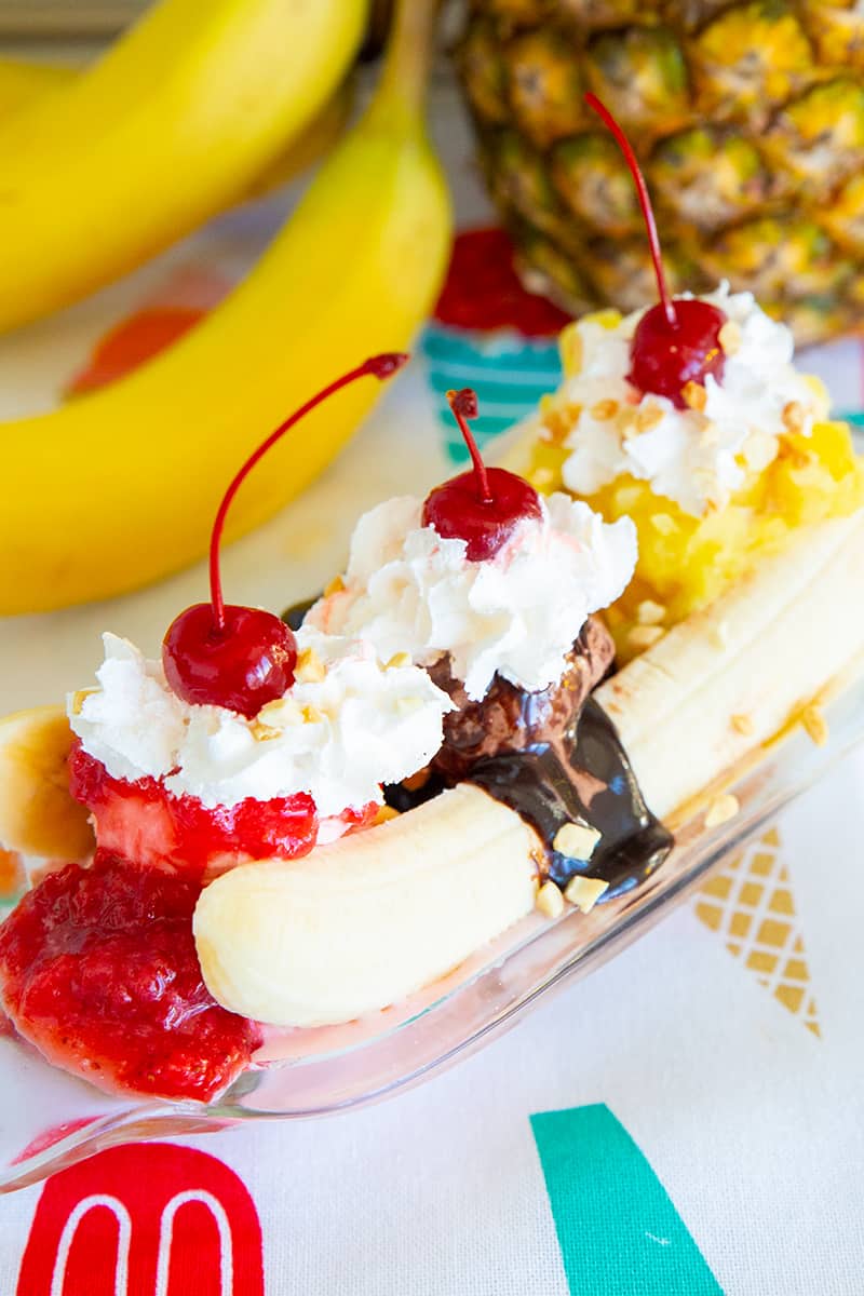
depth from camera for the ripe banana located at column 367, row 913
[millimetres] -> About 284 millimetres
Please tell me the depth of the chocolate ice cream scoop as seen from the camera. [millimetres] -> About 302 millimetres
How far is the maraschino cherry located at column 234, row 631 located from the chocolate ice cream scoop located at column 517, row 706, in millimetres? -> About 49 millimetres
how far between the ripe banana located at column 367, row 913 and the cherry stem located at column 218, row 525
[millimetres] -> About 63 millimetres
